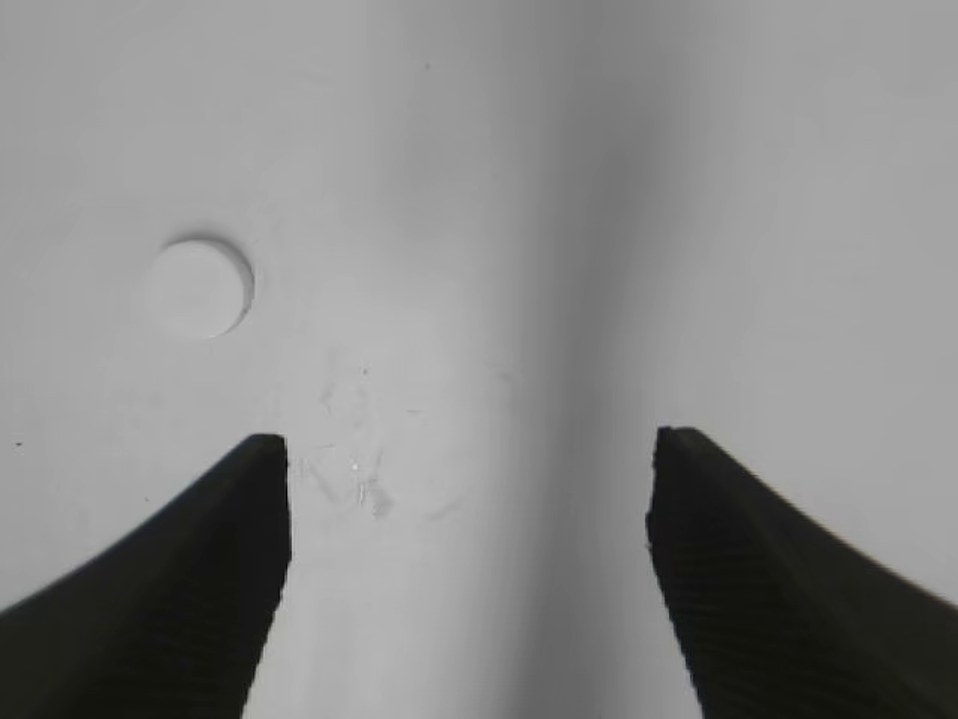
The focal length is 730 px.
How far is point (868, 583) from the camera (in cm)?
7.6
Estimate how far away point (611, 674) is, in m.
0.332
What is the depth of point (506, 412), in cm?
30.9
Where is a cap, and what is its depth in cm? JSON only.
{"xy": [199, 288], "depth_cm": 29.7}
